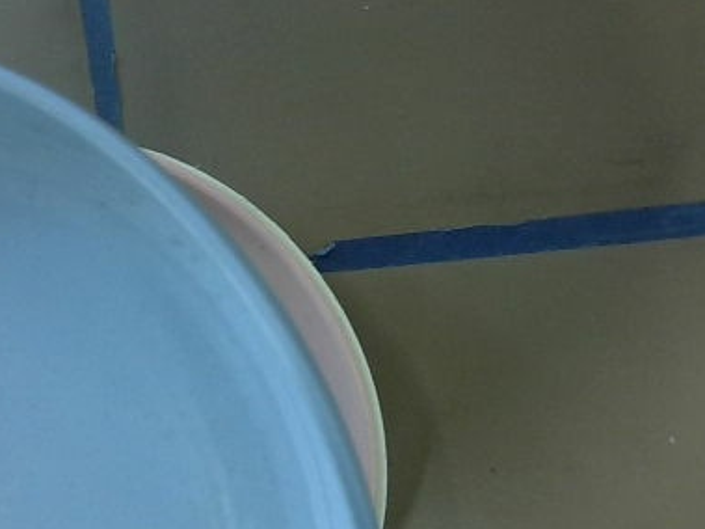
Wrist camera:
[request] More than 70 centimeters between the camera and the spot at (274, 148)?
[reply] No
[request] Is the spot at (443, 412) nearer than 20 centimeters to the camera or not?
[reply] No
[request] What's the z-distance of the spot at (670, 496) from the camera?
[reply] About 26.3 centimeters
